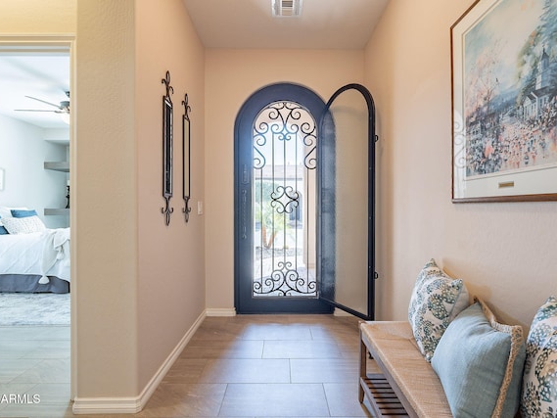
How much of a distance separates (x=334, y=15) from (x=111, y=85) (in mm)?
1927

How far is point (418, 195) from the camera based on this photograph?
201 centimetres

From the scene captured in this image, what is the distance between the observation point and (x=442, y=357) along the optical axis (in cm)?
117

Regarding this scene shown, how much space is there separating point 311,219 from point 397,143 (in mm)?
1277

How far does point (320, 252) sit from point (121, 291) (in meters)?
1.94

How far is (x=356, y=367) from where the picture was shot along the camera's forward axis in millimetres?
2160

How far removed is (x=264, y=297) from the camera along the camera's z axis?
327 cm

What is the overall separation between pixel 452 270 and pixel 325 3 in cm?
220

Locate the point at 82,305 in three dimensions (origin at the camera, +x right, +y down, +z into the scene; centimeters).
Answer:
(-104, 52, 168)

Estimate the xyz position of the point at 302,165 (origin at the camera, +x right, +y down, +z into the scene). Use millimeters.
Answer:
(255, -446, 3241)

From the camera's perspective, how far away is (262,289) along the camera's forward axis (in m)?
3.29

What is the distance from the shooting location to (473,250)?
145 cm

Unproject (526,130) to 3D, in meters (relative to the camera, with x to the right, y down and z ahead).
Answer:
(0.89, -0.28, 1.12)

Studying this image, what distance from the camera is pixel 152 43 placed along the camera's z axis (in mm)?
1886

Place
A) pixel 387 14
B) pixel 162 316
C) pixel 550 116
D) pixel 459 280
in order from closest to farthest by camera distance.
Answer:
pixel 550 116 → pixel 459 280 → pixel 162 316 → pixel 387 14

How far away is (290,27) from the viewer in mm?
2819

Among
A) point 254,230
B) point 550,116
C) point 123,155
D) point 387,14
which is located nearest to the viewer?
point 550,116

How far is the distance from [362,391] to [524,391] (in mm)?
1008

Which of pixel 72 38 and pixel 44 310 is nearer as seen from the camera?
pixel 72 38

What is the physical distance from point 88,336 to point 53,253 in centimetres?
314

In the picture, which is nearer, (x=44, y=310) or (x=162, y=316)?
(x=162, y=316)

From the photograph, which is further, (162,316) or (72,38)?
(162,316)

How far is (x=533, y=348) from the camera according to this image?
935mm
